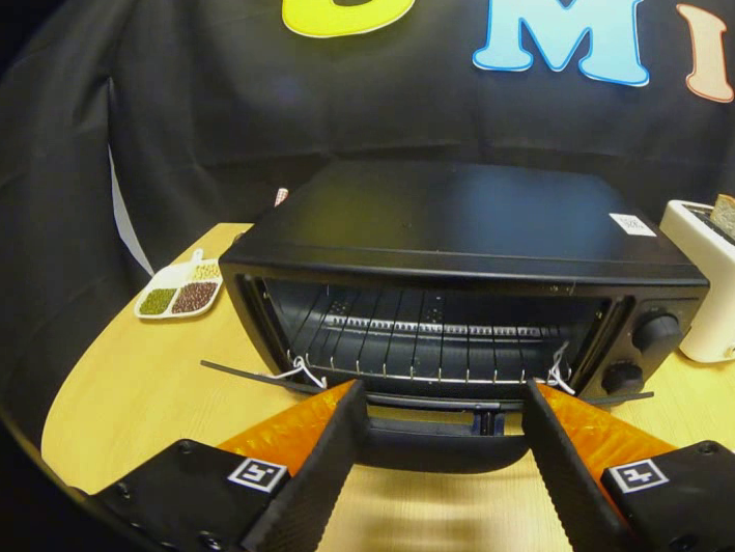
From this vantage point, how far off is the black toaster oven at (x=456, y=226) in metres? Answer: About 0.228 meters.
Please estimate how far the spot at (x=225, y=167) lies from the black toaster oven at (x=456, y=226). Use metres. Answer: About 0.673 meters.
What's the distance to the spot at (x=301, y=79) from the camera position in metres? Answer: About 0.573 meters.
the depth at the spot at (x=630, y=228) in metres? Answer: About 0.203 meters.
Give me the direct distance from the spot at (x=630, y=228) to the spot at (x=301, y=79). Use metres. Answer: About 0.656 meters.
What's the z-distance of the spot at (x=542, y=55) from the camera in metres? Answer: About 0.444 meters.
